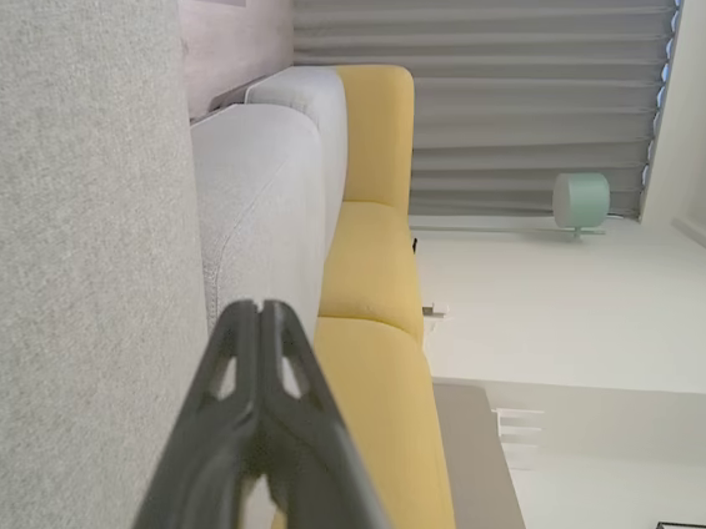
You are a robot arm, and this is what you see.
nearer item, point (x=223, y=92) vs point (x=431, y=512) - point (x=431, y=512)
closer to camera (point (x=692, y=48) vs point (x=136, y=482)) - point (x=136, y=482)
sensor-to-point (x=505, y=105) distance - 11.9 feet
